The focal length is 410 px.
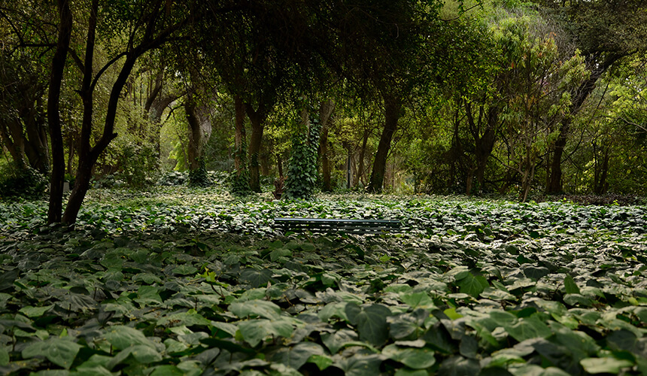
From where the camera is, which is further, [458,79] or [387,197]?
[387,197]

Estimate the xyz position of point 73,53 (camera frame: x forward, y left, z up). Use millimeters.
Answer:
(7020, 4280, 2297)

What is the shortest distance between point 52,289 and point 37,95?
48.1 feet

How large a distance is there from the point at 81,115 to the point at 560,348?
16986 millimetres

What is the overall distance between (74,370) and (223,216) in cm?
683

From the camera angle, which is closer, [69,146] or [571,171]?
[69,146]

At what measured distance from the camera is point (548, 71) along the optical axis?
1399 centimetres

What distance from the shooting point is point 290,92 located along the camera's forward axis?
7.75 m

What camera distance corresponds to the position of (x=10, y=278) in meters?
2.87

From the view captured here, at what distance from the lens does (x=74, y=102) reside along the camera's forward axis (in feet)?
47.4

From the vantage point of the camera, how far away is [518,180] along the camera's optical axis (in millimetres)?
23984

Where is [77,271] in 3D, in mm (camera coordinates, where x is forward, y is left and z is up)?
(3467, 2075, -709)

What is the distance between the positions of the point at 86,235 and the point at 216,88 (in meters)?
5.11

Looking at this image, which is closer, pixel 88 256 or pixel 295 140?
pixel 88 256

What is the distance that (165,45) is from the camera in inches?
305

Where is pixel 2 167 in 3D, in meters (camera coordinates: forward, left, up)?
(14.74, 11.53, 0.74)

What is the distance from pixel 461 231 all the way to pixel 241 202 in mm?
7262

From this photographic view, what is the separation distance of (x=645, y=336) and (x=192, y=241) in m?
4.34

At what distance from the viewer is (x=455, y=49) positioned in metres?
7.27

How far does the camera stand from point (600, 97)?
22.2 meters

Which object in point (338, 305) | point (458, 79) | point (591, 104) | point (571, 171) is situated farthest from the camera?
point (571, 171)

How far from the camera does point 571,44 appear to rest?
1628 centimetres

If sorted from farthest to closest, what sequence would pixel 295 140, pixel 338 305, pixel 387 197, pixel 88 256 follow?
pixel 387 197
pixel 295 140
pixel 88 256
pixel 338 305
